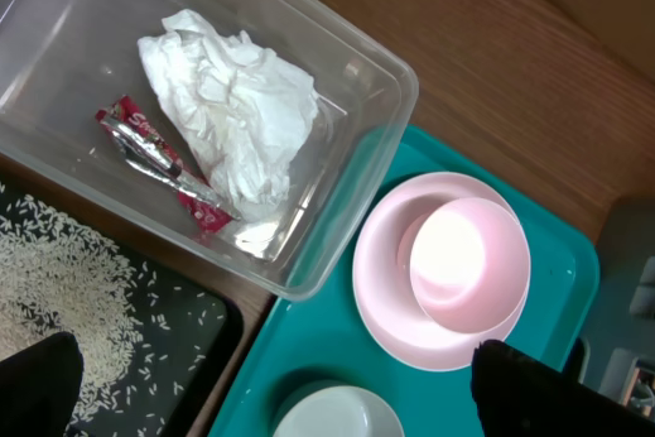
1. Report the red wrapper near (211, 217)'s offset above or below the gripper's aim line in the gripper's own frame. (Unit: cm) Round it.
8 cm down
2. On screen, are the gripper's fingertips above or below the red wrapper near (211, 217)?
below
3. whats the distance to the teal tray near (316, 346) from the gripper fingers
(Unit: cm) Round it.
30 cm
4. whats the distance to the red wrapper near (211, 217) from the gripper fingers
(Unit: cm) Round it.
25 cm
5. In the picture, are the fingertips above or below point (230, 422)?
above
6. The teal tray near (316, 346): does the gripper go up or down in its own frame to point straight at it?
down
